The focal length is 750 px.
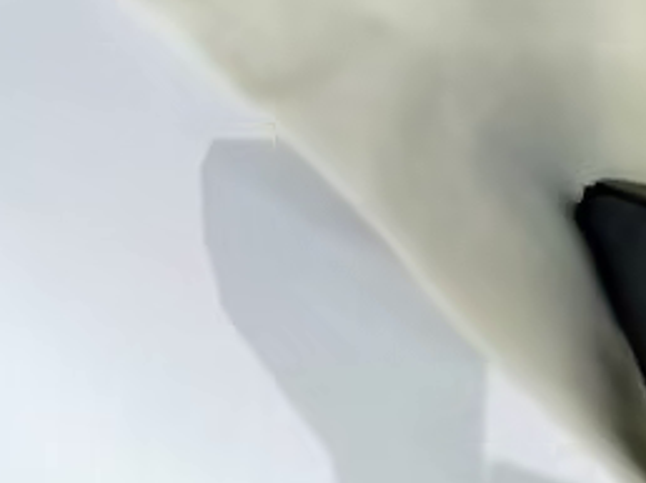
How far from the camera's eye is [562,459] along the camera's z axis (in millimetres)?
97

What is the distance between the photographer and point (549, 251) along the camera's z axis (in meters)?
0.091

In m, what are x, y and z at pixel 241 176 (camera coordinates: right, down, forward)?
(-0.015, -0.012, 0.139)

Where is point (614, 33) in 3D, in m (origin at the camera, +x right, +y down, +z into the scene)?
(0.040, -0.028, 0.104)

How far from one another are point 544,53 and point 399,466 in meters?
0.063

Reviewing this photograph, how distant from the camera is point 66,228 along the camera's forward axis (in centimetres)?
16.9

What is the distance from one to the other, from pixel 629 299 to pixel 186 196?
88 mm

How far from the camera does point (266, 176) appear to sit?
5.31 inches

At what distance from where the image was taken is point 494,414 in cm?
10.7

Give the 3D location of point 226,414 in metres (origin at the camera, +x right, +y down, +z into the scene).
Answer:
(-0.017, 0.030, 0.134)

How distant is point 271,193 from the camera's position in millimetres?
134

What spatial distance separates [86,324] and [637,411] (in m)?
0.113

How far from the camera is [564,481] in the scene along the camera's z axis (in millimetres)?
100

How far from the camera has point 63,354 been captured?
16.2cm

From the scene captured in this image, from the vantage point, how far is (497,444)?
0.353 feet

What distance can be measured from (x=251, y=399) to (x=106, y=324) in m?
0.042
